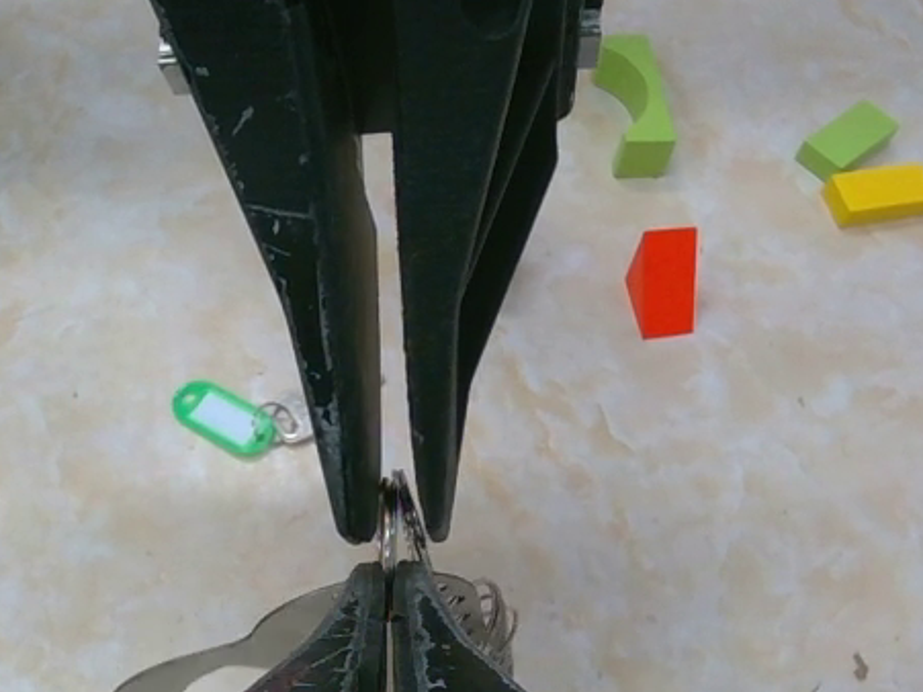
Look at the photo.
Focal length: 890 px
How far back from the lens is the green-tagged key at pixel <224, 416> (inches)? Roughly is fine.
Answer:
About 15 inches.
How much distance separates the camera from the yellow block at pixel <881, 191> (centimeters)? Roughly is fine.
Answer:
That's 44 centimeters.
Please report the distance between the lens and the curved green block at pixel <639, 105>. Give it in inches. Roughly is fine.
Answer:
18 inches or so.
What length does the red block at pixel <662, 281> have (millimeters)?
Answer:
Approximately 50 millimeters.
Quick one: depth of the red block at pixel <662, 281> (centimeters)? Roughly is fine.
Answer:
Somewhere near 40 centimeters.
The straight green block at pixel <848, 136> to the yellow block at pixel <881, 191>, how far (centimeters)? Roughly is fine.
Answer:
4 centimeters or so.
